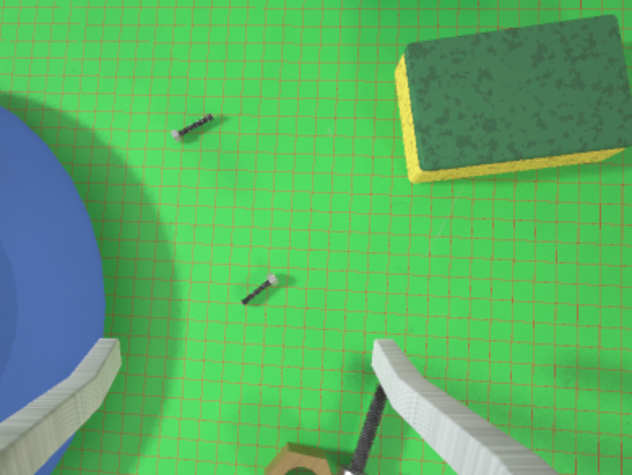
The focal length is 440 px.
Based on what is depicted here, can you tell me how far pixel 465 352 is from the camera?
23.8 centimetres

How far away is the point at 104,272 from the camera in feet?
0.76

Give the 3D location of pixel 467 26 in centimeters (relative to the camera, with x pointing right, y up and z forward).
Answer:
(7.8, 11.1, 27.1)

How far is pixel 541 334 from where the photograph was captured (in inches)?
9.56

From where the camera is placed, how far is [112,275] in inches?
9.06

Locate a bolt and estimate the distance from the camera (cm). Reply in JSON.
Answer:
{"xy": [260, 288], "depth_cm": 23.1}

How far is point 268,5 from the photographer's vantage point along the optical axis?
0.27 meters

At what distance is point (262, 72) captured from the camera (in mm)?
258

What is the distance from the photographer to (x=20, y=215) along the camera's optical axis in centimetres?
22.2

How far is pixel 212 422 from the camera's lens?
0.22m

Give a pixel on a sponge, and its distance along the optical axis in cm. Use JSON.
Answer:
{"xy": [515, 100], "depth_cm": 23.8}
